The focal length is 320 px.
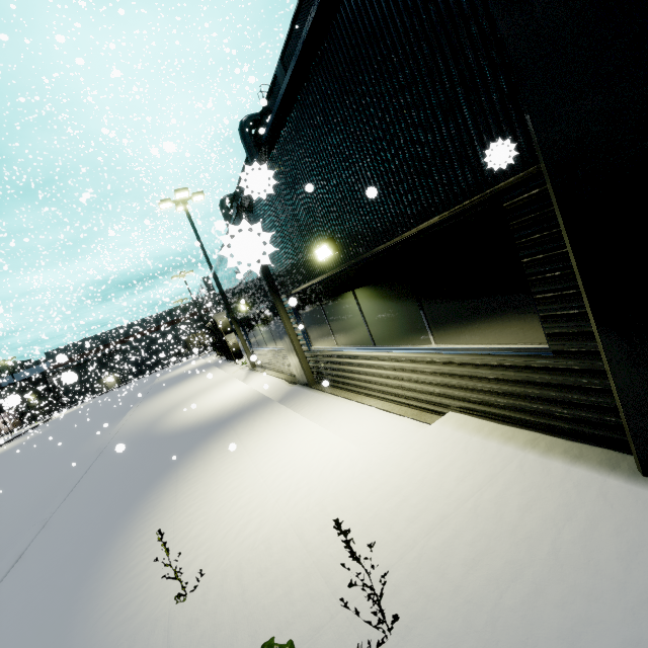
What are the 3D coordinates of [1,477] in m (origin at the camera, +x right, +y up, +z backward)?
(-15.08, -7.17, -15.15)

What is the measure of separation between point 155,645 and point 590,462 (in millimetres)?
3891

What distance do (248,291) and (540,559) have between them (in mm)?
10683

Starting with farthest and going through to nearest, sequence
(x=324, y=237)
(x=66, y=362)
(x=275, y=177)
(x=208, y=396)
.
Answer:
(x=66, y=362), (x=208, y=396), (x=275, y=177), (x=324, y=237)

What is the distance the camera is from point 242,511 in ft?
13.2

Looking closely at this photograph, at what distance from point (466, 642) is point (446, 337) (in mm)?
2896

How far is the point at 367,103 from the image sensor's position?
11.7ft

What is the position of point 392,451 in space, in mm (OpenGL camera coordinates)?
(906, -1684, -4293)

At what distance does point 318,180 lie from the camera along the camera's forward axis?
197 inches

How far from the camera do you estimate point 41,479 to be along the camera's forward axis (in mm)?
11492

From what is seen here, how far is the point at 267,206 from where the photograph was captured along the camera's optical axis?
7074 mm

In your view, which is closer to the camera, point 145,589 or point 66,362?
point 145,589

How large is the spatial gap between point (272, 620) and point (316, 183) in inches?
203

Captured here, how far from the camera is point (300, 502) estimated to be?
12.2 feet

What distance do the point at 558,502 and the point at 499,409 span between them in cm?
126

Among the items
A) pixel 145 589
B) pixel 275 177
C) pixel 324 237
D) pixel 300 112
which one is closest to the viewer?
pixel 145 589

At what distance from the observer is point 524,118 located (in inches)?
93.0

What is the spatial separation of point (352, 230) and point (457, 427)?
300 cm

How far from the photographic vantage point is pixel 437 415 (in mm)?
4688

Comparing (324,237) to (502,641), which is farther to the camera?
(324,237)

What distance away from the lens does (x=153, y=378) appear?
46.0 metres

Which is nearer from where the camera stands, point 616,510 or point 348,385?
point 616,510

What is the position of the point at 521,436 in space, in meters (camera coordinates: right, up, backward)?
(2.05, -1.17, -3.36)
